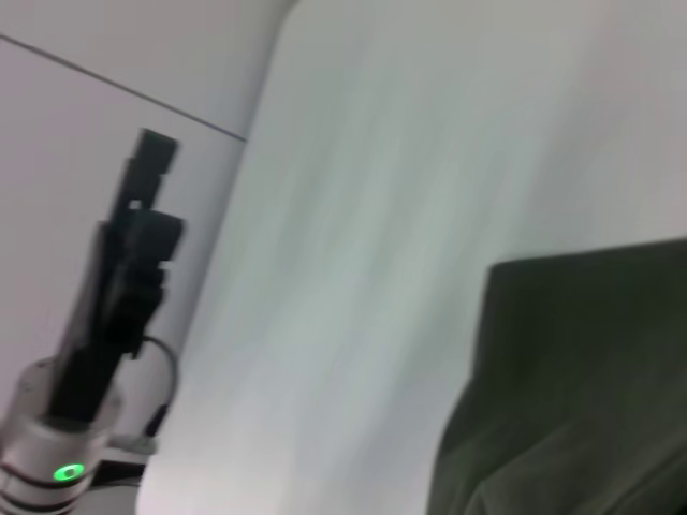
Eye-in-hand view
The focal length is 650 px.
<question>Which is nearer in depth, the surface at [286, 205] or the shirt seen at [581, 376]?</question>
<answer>Pretty sure it's the shirt seen at [581, 376].</answer>
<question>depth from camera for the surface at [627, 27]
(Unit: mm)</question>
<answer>Maybe 350 millimeters.</answer>
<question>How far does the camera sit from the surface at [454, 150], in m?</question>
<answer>0.444 meters.</answer>
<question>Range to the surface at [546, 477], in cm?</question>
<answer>It's 31.5 centimeters away.</answer>
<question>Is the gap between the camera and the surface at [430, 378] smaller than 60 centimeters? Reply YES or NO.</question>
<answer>YES</answer>
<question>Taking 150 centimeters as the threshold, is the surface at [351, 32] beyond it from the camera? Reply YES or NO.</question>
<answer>NO</answer>
